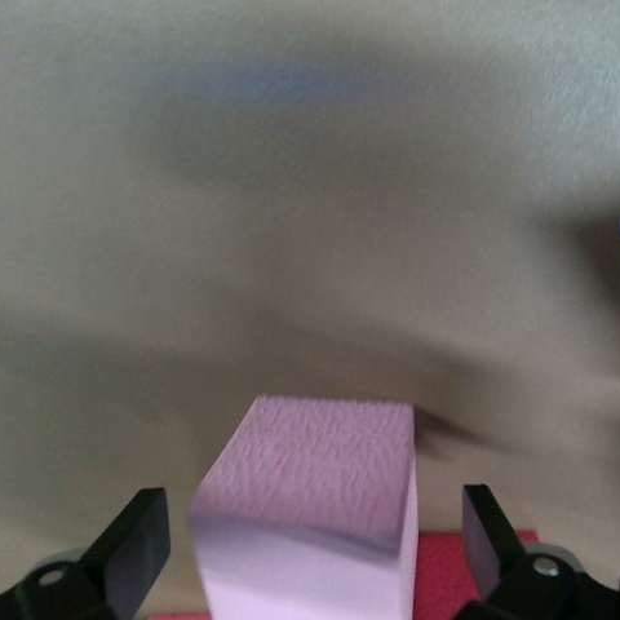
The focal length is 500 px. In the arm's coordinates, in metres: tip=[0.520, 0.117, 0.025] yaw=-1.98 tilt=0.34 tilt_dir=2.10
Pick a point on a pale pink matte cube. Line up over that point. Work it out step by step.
Pale pink matte cube: at (308, 530)
Going straight down, the gripper lands at: (316, 494)
Offset right in the picture ≈ 0.007 m
Offset up in the picture ≈ 0.019 m (measured in the arm's xy plane; from this camera angle, the point appears below the landing spot)
Picture right, in the arm's axes = (cos(yaw), sin(yaw)) = (cos(-1.98), sin(-1.98)) = (-0.398, -0.917)
Picture up, in the arm's axes = (-sin(yaw), cos(yaw)) = (0.917, -0.398)
Move = offset right × picture right + offset up × picture up = 0.007 × (-0.398, -0.917) + 0.019 × (0.917, -0.398) = (0.015, -0.014) m
New position = tip + move = (0.520, 0.117) + (0.015, -0.014) = (0.535, 0.103) m
Length of the move = √(0.015² + (-0.014)²) = 0.021 m
Lined up before the move (within 0.02 m)? 0.021 ≥ 0.02, so no
